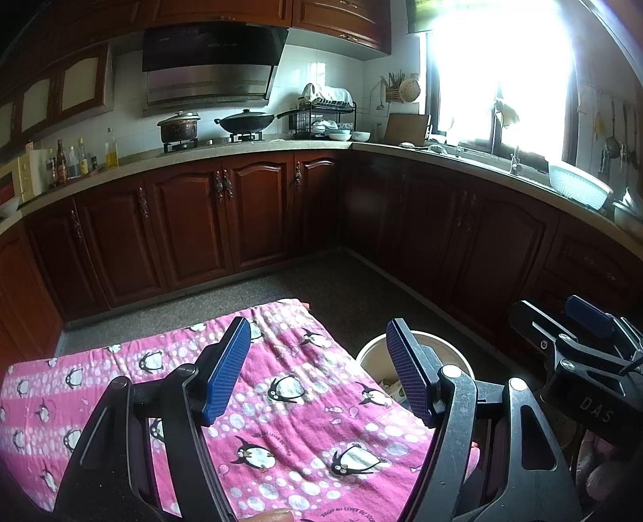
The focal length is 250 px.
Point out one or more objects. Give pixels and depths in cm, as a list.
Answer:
- pink cloth (302, 406): 29.7 cm

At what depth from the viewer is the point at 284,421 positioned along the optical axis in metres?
0.28

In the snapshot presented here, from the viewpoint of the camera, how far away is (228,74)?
1.18m

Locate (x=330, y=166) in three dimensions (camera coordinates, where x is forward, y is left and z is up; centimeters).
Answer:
(142.1, -7.3, 58.6)

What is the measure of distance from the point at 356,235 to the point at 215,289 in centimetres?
96.0

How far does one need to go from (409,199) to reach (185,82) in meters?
1.53

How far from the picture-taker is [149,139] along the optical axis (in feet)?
3.84

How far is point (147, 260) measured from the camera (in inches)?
41.91

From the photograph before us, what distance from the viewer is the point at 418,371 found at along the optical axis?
0.267ft

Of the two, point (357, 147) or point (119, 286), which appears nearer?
point (119, 286)

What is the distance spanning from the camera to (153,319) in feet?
3.63

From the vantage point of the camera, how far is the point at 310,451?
0.780 ft

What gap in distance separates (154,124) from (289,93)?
99.3 centimetres

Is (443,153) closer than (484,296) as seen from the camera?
No

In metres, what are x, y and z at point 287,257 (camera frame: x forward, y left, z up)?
(1.560, 0.195, 0.039)

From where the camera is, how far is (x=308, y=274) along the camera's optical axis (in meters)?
1.56

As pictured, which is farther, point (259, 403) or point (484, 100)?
point (484, 100)

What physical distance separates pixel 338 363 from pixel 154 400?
1.084ft
